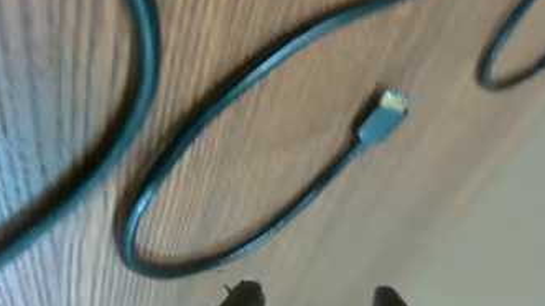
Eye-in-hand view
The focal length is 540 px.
Work out how far the spot at pixel (246,193) is from the silvery plug seen at (382,119). -> 2.5 in
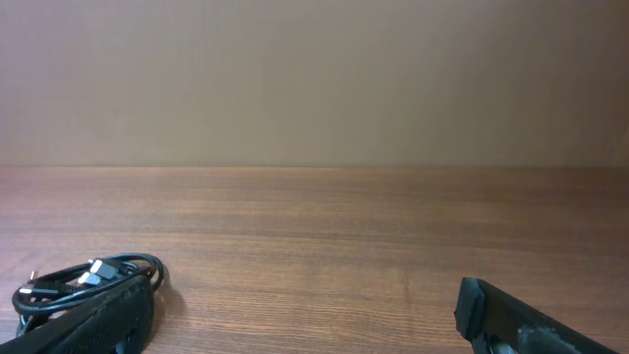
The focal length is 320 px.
Work out how far the spot at pixel (335,150) is from the spot at pixel (338,172). -> 1.9 in
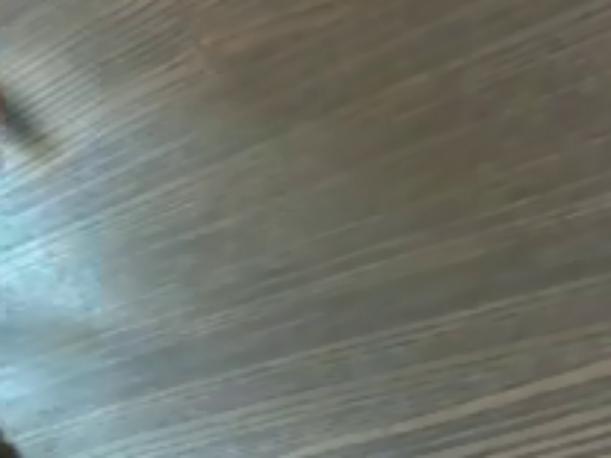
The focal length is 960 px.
Work out how far the spot at pixel (87,231) is from the spot at pixel (13,438). -> 3.3 in
